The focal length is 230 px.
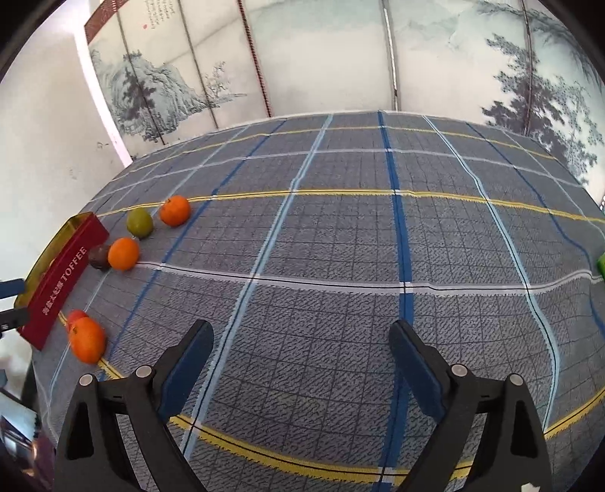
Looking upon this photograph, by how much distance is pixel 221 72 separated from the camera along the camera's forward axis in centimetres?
78.7

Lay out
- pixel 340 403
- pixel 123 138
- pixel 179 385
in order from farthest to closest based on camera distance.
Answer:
pixel 123 138, pixel 340 403, pixel 179 385

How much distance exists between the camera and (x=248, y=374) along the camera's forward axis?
11.9cm

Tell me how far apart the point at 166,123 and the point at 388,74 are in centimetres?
132.3

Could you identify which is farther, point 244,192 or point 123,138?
point 123,138

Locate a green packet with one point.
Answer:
[601,263]

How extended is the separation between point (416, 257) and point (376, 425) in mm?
112

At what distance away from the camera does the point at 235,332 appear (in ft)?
0.46

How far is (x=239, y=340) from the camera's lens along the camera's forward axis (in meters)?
0.13

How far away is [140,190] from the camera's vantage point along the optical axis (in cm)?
37.8

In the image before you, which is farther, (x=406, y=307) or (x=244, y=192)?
(x=244, y=192)

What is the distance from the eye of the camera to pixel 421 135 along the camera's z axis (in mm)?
302

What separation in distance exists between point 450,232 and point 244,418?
19.3 centimetres

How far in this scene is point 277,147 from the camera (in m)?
0.34

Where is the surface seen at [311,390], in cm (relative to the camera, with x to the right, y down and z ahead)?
(0.6, 6.9, 10.7)

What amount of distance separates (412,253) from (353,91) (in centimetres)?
78.6

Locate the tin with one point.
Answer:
(61, 284)

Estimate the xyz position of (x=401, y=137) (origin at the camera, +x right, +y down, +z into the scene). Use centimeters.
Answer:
(15.6, -18.7, 30.3)

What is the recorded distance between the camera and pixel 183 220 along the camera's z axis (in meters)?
0.24
